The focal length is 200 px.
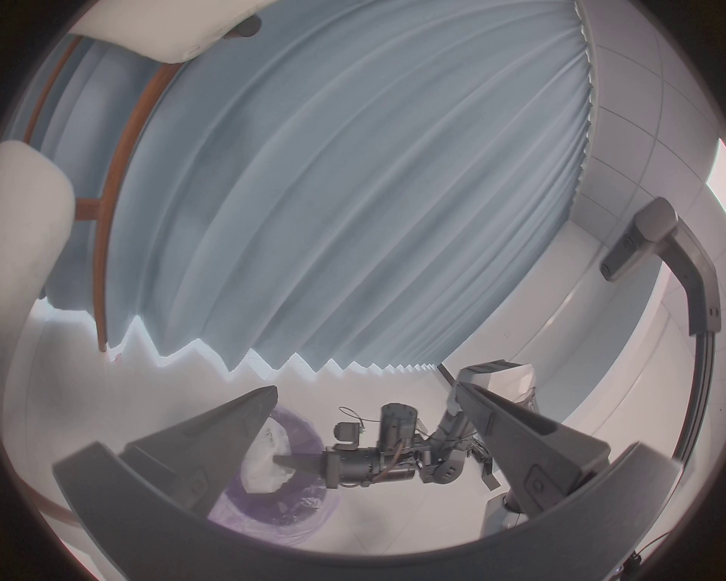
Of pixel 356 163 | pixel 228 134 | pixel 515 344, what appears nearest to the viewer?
pixel 228 134

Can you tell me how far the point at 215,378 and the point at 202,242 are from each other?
44.1cm

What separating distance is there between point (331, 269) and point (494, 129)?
659 mm

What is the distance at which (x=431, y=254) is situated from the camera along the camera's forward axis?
2.132ft

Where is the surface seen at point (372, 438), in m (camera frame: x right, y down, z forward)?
(0.041, 0.647, 0.736)

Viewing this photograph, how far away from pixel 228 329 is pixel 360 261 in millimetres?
409

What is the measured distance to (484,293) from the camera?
135.8 cm

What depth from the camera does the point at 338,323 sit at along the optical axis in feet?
2.42

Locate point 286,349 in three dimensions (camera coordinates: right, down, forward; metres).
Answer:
(-0.252, 0.193, 0.607)

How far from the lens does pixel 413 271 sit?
67.0cm

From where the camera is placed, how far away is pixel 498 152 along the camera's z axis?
531mm

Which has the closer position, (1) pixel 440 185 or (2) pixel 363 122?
(2) pixel 363 122

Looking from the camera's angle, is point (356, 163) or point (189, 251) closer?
point (189, 251)

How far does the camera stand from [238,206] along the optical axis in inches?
11.17

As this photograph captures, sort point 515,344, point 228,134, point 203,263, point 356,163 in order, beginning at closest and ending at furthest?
point 228,134 → point 203,263 → point 356,163 → point 515,344

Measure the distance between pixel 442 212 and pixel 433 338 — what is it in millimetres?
1067

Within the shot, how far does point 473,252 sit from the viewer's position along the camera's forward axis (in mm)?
840

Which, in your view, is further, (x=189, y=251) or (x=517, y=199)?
(x=517, y=199)

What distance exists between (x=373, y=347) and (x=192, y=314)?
80.5 centimetres

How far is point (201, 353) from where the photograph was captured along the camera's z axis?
490 mm

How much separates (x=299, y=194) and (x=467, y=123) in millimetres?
530

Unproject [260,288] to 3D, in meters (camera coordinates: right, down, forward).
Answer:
(-0.243, -0.007, 0.430)

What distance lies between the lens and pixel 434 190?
0.47 meters
